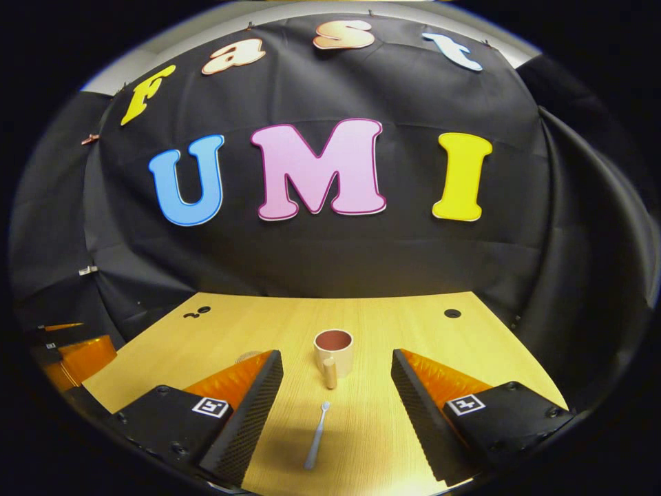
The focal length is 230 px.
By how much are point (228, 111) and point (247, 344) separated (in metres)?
0.642

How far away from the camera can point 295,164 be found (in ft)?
1.653

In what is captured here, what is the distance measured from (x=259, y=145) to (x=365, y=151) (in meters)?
0.259

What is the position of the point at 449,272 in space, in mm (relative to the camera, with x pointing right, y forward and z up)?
(382, 632, -87)

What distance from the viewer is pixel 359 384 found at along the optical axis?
0.328 meters

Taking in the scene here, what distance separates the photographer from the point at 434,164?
481 millimetres

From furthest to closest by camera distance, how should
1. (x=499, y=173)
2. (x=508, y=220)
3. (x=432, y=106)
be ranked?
(x=508, y=220)
(x=499, y=173)
(x=432, y=106)

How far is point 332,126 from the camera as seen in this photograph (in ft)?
1.461

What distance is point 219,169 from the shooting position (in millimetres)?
514

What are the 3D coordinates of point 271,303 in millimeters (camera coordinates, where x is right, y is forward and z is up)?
(-187, 663, -198)

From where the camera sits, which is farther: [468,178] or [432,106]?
[468,178]

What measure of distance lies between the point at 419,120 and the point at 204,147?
0.550 meters

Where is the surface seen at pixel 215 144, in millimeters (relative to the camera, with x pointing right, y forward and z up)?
(-302, 463, 310)

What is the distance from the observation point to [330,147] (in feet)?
1.554

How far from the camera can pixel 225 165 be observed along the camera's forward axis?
1.663 ft

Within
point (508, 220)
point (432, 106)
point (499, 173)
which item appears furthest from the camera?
point (508, 220)

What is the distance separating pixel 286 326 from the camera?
0.536 meters

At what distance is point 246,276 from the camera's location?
0.691 metres

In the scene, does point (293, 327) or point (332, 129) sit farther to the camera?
point (293, 327)

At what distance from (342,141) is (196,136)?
0.397 m

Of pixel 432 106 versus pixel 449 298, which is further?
pixel 449 298

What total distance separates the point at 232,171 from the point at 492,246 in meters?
0.817

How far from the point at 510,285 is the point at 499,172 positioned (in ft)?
1.627
